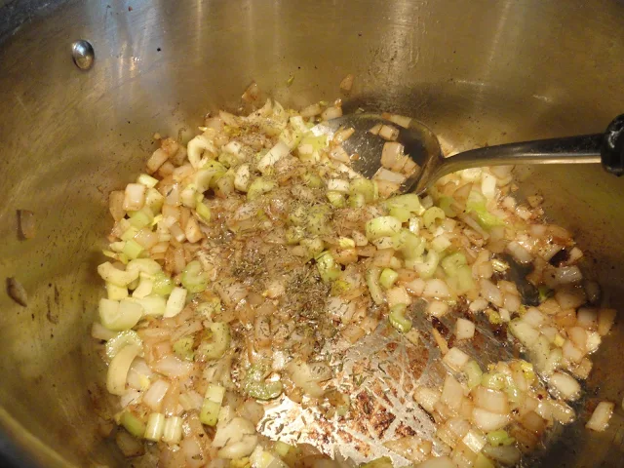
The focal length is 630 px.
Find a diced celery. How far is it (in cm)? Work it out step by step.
Pixel: (406, 203)
Edge pixels: (383, 202), (421, 205)
Size in pixels = √((421 − 383)² + (205 − 202)²) = 38 px
Physical size ≈ 1.7 cm
Depth = focal length × physical size ÷ size in pixels = 630 × 1.7 ÷ 38 = 28.2 cm
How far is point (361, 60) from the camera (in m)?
0.298
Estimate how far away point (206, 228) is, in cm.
28.0
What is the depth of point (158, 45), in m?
0.265
